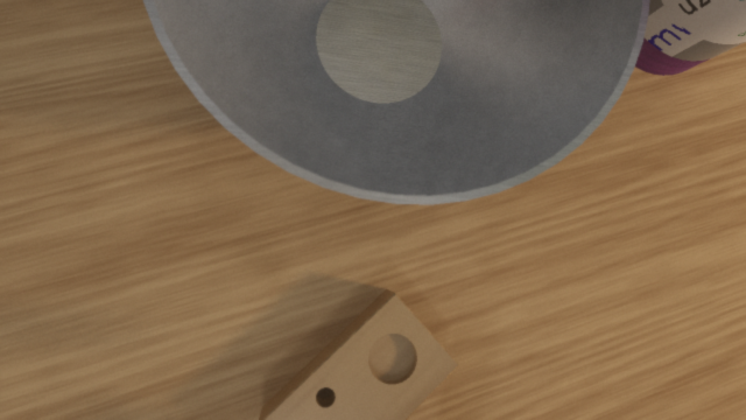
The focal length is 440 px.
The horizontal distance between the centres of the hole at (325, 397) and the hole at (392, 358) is 0.025 m.
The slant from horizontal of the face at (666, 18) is 90°.
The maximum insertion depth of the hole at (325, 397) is 0.010 m.
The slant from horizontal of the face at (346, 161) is 55°.
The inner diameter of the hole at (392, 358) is 0.017 m.
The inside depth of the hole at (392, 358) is 0.004 m.
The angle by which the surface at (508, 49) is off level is 49°.
